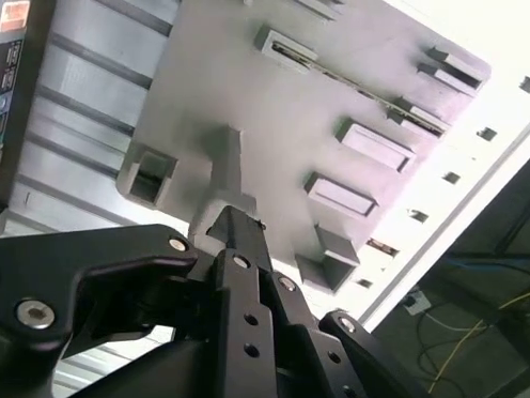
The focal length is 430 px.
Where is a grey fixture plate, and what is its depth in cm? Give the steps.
Pixel: (213, 82)
Opposite edges: (162, 60), (420, 167)
Size in pixels = sqrt((420 - 162)^2 + (167 - 60)^2) = 279 px
Real size: about 21.5 cm
Depth = focal length * real size / size in pixels = 430 * 21.5 / 279 = 33.1 cm
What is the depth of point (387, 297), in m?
0.413
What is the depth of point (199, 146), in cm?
33.3
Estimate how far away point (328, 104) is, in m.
0.312
